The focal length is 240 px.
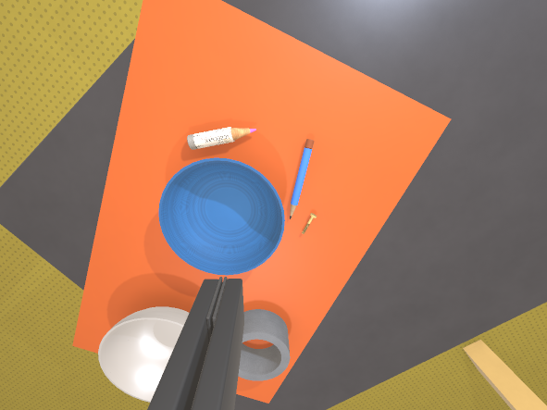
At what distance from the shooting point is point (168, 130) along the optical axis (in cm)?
30.5

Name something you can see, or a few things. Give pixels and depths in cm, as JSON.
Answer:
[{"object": "pen", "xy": [301, 175], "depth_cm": 31.5}, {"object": "bolt", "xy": [308, 223], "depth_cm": 34.0}, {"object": "bowl", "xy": [221, 216], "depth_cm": 33.7}, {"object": "marker", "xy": [217, 137], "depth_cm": 29.1}]

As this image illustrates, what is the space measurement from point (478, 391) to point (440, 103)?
2160mm

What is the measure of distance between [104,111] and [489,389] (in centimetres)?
242.6

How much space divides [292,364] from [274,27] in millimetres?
521

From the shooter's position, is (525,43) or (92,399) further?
(92,399)

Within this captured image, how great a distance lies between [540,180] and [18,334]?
7.494ft

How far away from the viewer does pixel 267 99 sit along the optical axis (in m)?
0.296

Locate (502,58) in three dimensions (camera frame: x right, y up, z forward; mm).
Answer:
(266, 169, 288)

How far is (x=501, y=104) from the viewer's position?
0.993 feet

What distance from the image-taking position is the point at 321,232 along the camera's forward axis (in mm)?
352

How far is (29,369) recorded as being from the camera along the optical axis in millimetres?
1448

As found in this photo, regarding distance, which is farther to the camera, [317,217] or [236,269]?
[317,217]

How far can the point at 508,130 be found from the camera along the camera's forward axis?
0.313m

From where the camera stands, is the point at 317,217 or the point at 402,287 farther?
the point at 402,287

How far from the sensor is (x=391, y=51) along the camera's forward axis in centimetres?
28.4

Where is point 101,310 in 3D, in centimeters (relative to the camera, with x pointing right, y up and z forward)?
(-29.0, -17.9, 39.1)

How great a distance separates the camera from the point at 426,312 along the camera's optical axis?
40.1cm
